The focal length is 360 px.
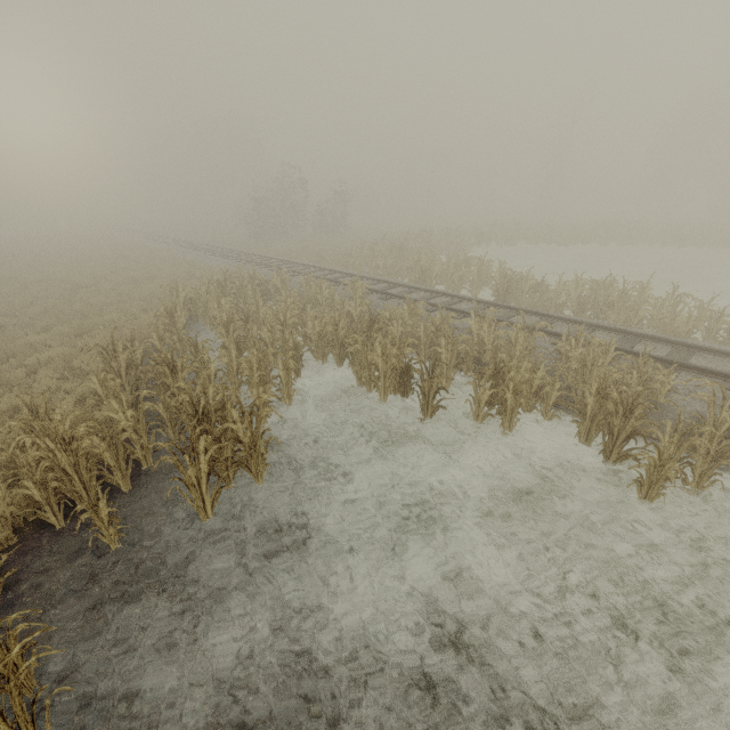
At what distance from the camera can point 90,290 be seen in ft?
66.3

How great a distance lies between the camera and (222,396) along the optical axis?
7121 mm

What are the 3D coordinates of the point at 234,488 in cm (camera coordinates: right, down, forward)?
(-245, 232, 684)

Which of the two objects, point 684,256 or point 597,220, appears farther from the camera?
point 597,220

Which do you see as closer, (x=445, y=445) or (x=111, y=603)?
(x=111, y=603)

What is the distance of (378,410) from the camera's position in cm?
926

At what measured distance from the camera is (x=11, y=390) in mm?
9875

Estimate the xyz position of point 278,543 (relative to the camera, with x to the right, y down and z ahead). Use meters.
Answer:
(-1.36, 2.82, 5.77)

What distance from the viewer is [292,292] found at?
14.0m

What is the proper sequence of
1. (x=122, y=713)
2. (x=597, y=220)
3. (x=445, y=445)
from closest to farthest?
(x=122, y=713), (x=445, y=445), (x=597, y=220)

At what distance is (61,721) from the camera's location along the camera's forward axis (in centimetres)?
386

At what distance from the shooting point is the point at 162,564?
17.9 feet

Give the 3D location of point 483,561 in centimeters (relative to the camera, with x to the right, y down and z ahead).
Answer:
(176, 294, 545)

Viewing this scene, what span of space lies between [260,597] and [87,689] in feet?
6.47

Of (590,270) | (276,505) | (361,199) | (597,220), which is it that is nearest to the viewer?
(276,505)

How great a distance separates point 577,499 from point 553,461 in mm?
1006

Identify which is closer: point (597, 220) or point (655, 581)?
point (655, 581)

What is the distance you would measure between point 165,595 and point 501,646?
14.6ft

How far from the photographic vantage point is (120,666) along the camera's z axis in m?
4.30

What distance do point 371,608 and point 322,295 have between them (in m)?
11.8

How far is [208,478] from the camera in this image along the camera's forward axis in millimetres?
5820
